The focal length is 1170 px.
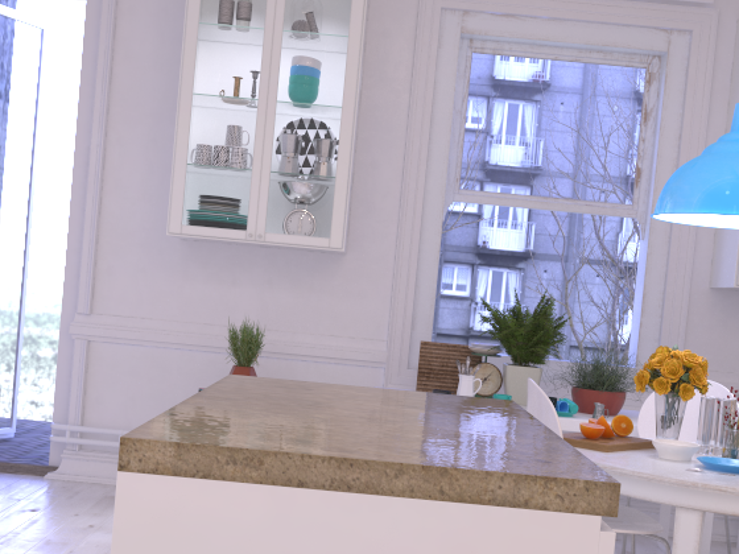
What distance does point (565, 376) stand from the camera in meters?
5.25

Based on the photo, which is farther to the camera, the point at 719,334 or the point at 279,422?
the point at 719,334

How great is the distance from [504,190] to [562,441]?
4.08m

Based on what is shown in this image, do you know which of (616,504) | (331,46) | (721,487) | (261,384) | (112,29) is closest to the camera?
(616,504)

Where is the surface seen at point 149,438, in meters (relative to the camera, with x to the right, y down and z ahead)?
(-0.29, 0.21, 1.52)

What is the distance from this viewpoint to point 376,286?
578cm

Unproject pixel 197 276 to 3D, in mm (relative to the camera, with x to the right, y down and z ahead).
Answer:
(-850, -2, 5782)

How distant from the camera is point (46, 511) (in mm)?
4952

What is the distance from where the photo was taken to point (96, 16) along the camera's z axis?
585cm

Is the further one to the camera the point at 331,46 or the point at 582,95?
the point at 582,95

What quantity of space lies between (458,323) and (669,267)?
3451mm

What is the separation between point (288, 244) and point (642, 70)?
2.02m

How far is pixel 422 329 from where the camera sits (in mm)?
5812

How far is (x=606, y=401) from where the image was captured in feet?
16.5

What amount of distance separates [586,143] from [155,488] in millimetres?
4727

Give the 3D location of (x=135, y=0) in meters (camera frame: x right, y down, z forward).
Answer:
(-1.15, -1.35, 5.80)

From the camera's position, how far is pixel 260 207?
212 inches

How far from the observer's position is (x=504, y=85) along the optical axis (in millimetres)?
5940

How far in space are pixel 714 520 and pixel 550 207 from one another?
1.75m

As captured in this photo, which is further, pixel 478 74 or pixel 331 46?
pixel 478 74

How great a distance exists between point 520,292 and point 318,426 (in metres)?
7.41

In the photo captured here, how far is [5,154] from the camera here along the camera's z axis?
6.61 meters

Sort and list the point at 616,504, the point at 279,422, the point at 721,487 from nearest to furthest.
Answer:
the point at 616,504, the point at 279,422, the point at 721,487
